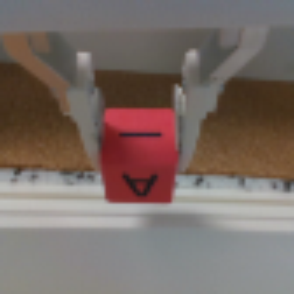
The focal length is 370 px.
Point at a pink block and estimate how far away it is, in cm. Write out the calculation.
Location: (138, 152)
Edge pixels: (103, 155), (176, 155)
Size in pixels = 176 - 103 = 73 px
Physical size ≈ 3.4 cm
Distance = focal length * physical size / size in pixels = 370 * 3.4 / 73 = 17.2 cm
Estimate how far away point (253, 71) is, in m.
0.508
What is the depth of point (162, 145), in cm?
17.0
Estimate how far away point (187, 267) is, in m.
0.228
